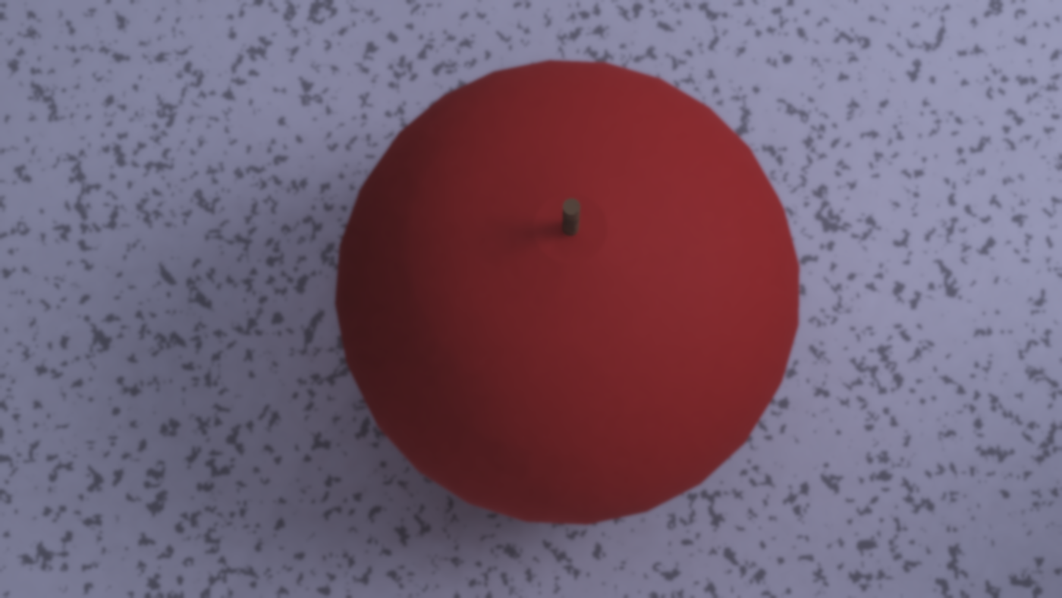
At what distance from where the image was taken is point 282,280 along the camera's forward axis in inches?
13.94

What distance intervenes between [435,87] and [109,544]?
0.105 m

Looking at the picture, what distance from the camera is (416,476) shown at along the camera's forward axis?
0.344 meters

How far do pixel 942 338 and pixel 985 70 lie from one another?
2.13 inches

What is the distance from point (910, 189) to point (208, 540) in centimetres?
14.5

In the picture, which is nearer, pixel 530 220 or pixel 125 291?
pixel 530 220

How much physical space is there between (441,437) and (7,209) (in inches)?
4.47

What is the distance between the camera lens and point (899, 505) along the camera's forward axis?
342 mm

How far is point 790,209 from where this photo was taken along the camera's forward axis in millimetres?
357

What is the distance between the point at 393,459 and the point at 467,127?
77mm

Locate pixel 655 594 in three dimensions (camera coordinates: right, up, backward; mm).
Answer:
(22, -53, -338)

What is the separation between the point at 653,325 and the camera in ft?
0.925

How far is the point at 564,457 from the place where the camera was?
28.8cm

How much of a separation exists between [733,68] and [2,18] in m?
0.142

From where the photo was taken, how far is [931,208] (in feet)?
1.172

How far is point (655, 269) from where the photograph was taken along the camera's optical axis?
0.282 metres

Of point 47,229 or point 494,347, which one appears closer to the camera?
point 494,347

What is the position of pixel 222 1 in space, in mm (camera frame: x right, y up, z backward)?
(-60, 58, -369)

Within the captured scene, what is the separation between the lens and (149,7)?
14.52 inches

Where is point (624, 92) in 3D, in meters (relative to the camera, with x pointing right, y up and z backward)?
(0.015, 0.032, -0.297)
